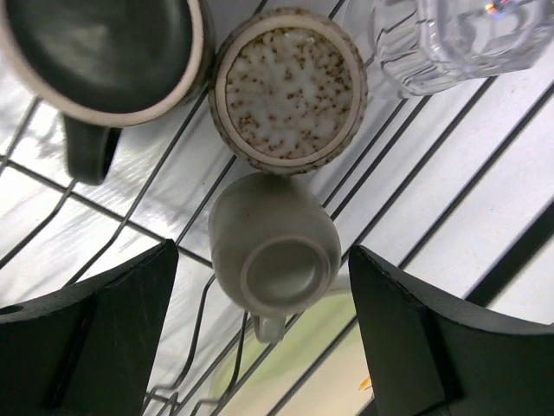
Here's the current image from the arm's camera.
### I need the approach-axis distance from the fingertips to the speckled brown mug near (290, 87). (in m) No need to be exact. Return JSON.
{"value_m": 0.04}

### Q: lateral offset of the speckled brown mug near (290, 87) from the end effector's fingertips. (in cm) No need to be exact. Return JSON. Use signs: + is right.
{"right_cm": 1}

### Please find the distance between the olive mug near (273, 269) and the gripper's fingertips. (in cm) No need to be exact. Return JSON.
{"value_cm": 1}

